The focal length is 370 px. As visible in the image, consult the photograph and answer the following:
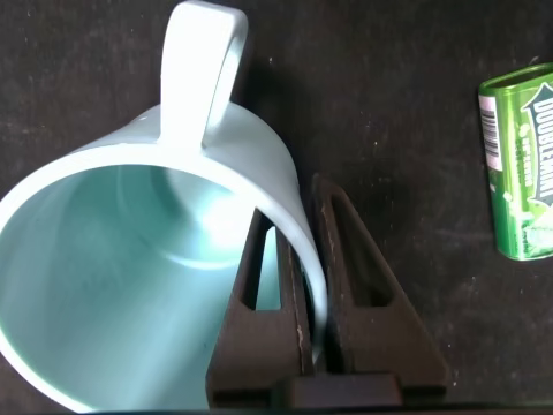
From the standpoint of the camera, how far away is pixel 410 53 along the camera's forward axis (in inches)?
5.92

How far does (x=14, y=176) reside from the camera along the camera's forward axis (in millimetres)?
164

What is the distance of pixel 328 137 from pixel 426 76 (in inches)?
1.84

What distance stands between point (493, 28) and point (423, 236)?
0.308ft

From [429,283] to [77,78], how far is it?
191 mm

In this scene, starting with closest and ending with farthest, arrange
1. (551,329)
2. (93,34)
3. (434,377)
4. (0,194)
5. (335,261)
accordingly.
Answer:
(434,377) → (335,261) → (93,34) → (0,194) → (551,329)

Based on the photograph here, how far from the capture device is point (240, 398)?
0.228 ft

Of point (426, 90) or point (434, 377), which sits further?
point (426, 90)

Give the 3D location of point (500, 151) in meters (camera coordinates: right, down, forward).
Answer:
(0.093, -0.023, 0.154)

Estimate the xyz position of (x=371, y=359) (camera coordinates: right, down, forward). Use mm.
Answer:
(18, 28, 70)

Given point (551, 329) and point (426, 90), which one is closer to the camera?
point (426, 90)

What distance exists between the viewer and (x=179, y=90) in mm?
76

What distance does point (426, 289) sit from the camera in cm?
19.7

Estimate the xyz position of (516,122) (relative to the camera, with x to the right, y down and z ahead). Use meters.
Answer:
(0.094, -0.033, 0.145)

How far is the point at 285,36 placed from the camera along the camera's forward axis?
146mm

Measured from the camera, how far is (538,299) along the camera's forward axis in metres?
0.202

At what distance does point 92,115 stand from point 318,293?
0.126 m

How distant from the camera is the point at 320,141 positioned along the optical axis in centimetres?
16.4

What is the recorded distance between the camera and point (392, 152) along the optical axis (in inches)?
6.57

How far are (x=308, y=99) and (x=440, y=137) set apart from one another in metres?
0.061

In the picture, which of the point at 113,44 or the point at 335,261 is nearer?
the point at 335,261

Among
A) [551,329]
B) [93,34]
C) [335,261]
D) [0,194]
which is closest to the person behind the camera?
[335,261]
